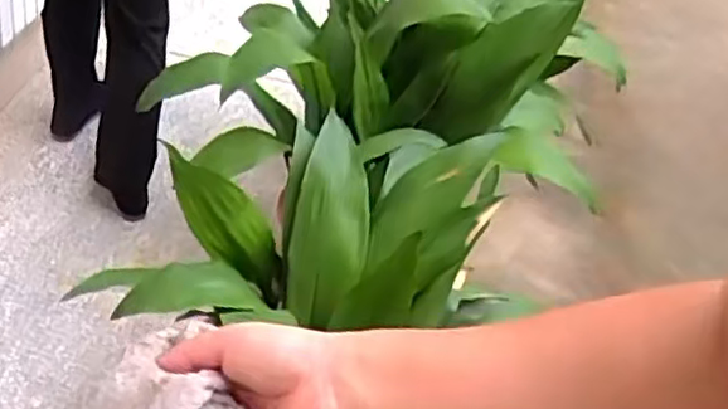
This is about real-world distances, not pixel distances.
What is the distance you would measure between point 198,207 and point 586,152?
156.9 cm

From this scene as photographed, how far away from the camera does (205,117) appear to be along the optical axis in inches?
86.75

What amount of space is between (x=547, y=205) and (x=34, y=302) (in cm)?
120.3

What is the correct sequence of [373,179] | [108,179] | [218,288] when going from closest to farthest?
[218,288] < [373,179] < [108,179]

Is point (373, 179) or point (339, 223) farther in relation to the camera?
point (373, 179)

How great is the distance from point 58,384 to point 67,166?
2.172ft

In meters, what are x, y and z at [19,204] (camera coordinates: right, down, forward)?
(-0.775, 0.001, 1.831)

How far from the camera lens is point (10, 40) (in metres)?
2.337

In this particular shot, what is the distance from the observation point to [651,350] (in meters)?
0.412

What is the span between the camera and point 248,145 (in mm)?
1488

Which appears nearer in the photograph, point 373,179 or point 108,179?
point 373,179

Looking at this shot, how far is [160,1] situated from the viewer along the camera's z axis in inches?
66.44

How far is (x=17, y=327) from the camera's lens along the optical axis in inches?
61.22

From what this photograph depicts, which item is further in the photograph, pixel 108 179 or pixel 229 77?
pixel 108 179

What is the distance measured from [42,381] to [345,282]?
2.149ft

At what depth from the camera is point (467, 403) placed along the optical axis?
1.425 feet

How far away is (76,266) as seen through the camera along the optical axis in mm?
1738

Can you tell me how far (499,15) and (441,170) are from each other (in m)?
0.474

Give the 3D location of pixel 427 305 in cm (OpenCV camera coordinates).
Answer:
(8.3, 13.8, 120.4)

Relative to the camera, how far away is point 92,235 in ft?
5.903

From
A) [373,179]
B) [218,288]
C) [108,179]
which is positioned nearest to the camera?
[218,288]

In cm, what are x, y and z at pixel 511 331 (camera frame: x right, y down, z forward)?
(7.1, 6.3, 44.0)

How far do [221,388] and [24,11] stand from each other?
2.265 m
